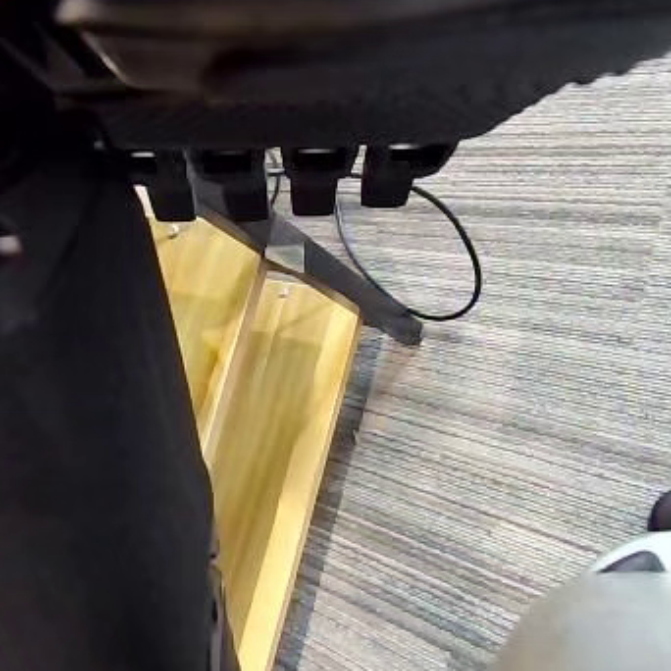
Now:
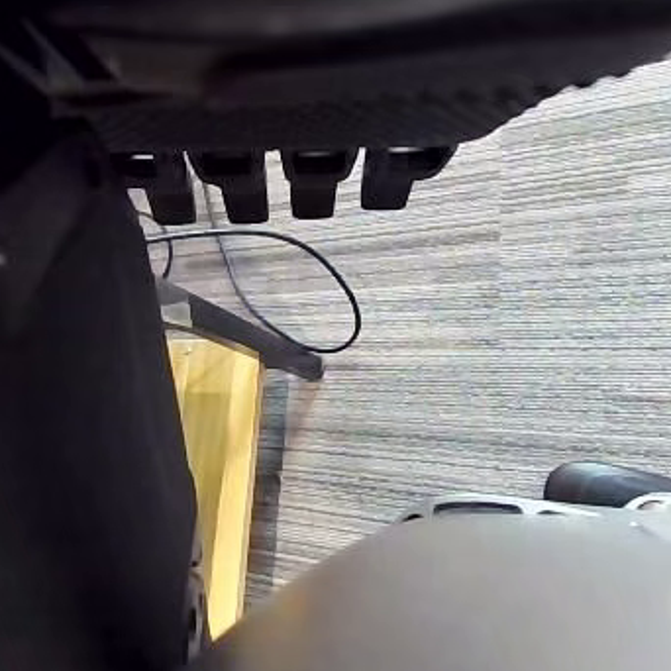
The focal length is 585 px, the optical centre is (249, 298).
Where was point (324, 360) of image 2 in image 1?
[425, 326]
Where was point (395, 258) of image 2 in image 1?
[528, 227]
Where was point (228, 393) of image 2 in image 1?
[319, 345]
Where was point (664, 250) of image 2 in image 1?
out of view
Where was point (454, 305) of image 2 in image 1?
[587, 291]
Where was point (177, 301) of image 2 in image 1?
[291, 243]
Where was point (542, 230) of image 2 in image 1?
out of view
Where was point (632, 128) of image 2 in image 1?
out of view
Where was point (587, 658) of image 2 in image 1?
out of view
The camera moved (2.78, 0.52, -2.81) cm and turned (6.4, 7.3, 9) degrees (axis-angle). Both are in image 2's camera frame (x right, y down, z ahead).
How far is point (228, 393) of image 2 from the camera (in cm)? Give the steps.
Same point in image 1: (319, 345)
Lens distortion: small
Corrected for the turn = (319, 345) rotated by (-6.4, -7.3, -9) degrees = (257, 405)
Parallax in x = 257 - 228 = 29 px
Pixels from centre = 257 - 249 = 8 px
Depth = (focal length · move right - pixels from centre · move ahead) / parallax = (585 · 2.78 - 8 · (-2.81)) / 29 = (1626.3 - (-22.48)) / 29 = 1648.78 / 29 = 56.9 cm
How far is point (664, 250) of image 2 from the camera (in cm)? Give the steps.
Same point in image 1: out of view, so can't triangulate
Estimated depth ≈ 51.8 cm
